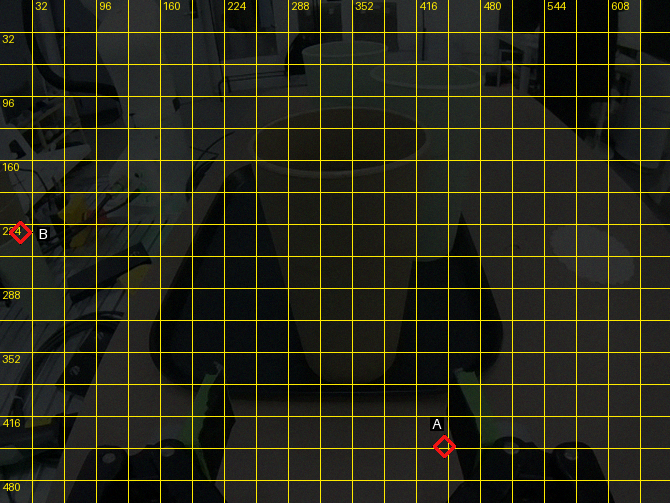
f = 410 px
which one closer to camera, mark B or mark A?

Going with mark A.

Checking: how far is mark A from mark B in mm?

Close to 559 mm.

